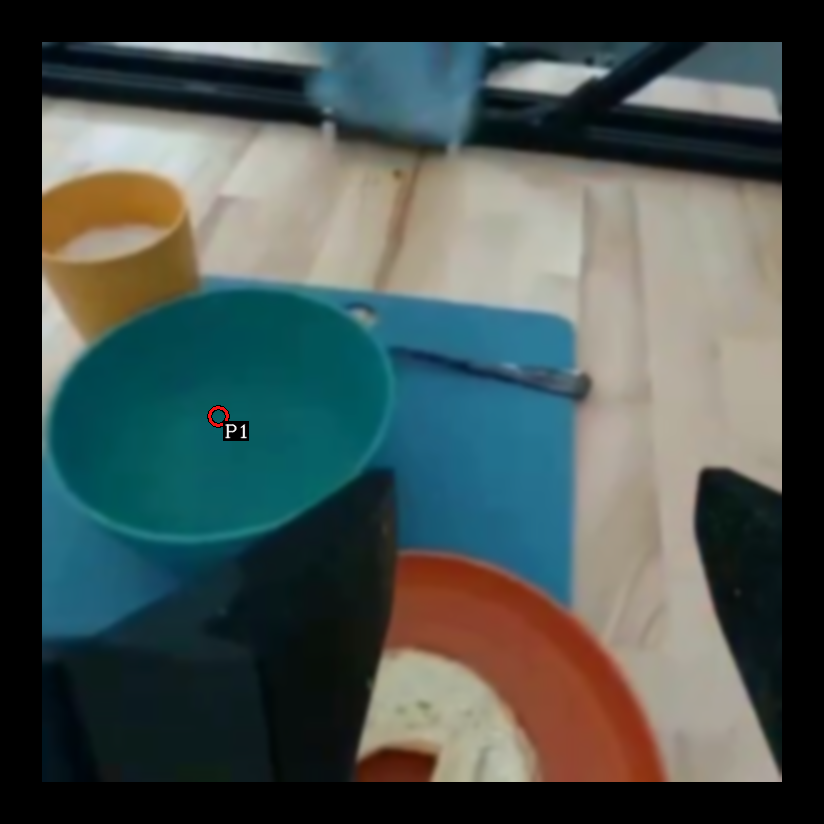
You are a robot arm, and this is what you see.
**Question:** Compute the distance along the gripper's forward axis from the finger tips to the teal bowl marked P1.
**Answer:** The teal bowl marked P1 is 26.4 cm ahead.

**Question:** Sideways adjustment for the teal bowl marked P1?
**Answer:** 15.6 cm left, approximately.

